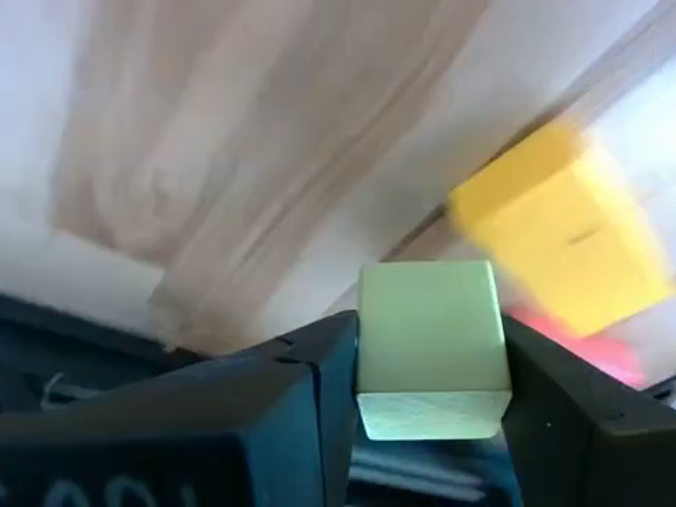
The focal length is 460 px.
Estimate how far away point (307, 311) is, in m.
0.145
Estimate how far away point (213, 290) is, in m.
0.134
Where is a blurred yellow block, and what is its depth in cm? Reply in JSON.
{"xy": [568, 241], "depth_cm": 11.4}
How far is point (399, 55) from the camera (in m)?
0.090
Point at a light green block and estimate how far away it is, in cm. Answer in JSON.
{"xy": [431, 345], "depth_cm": 9.3}
